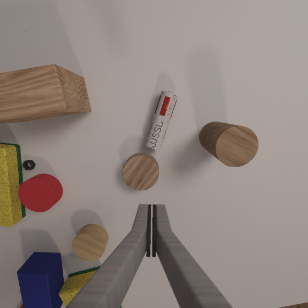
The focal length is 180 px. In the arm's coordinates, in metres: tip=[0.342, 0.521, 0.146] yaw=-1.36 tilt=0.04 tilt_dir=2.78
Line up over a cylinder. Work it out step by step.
Cylinder: pixel (141, 172)
Going straight down, the gripper lands at: (154, 170)
Gap right in the image ≈ -0.017 m
Gap up in the image ≈ -0.003 m
Image right, in the arm's axes = (cos(yaw), sin(yaw)) = (cos(-1.36), sin(-1.36)) = (0.209, -0.978)
Image up, in the arm's axes = (-sin(yaw), cos(yaw)) = (0.978, 0.209)
Move = gap right · image right + gap up · image up = -0.017 · (0.209, -0.978) + (-0.003) · (0.978, 0.209) = (-0.006, 0.016) m
Goal = tip + move = (0.342, 0.521) + (-0.006, 0.016) = (0.336, 0.537) m
Length of the move = √((-0.006)² + 0.016²) = 0.017 m
Lined up before moving (within 0.02 m)? 0.017 < 0.02, so yes
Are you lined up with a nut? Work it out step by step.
Nut: pixel (26, 165)
Going straight down, the gripper lands at: (154, 170)
Gap right in the image ≈ -0.179 m
Gap up in the image ≈ -0.005 m, after correcting for the viewing angle (in raw pixels, the point is above the landing spot)
Image right, in the arm's axes = (cos(yaw), sin(yaw)) = (cos(-1.36), sin(-1.36)) = (0.209, -0.978)
Image up, in the arm's axes = (-sin(yaw), cos(yaw)) = (0.978, 0.209)
Move = gap right · image right + gap up · image up = -0.179 · (0.209, -0.978) + (-0.005) · (0.978, 0.209) = (-0.042, 0.174) m
Goal = tip + move = (0.342, 0.521) + (-0.042, 0.174) = (0.300, 0.695) m
Length of the move = √((-0.042)² + 0.174²) = 0.179 m
Lined up (within 0.02 m)? 0.179 ≥ 0.02, so no
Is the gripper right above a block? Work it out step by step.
Block: pixel (41, 94)
Going straight down, the gripper lands at: (154, 170)
Gap right in the image ≈ -0.104 m
Gap up in the image ≈ 0.087 m
Image right, in the arm's axes = (cos(yaw), sin(yaw)) = (cos(-1.36), sin(-1.36)) = (0.209, -0.978)
Image up, in the arm's axes = (-sin(yaw), cos(yaw)) = (0.978, 0.209)
Move = gap right · image right + gap up · image up = -0.104 · (0.209, -0.978) + 0.087 · (0.978, 0.209) = (0.063, 0.120) m
Goal = tip + move = (0.342, 0.521) + (0.063, 0.120) = (0.405, 0.641) m
Length of the move = √(0.063² + 0.120²) = 0.136 m
Lined up (within 0.02 m)? 0.136 ≥ 0.02, so no
